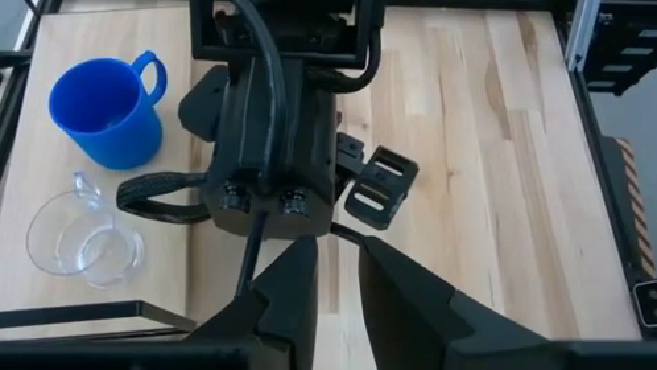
Question: Distance, the blue mug seen at (111, 109) to the point seen at (20, 272)? A rough figure will do. Don't use digits.
Answer: nineteen centimetres

Question: What is the direct line distance between the spot at pixel (472, 328) and the spot at pixel (343, 33)? A rough figure will do. Don't use digits.
Answer: fifteen centimetres

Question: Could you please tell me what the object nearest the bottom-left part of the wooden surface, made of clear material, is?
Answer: A clear cup with a handle

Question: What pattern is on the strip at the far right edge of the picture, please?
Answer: Diagonal stripes

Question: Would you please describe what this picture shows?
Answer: A black robotic gripper and arm are seen from above over a light wooden table, with two cups standing on the left side.

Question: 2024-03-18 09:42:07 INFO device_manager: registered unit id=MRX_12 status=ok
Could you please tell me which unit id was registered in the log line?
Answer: MRX_12

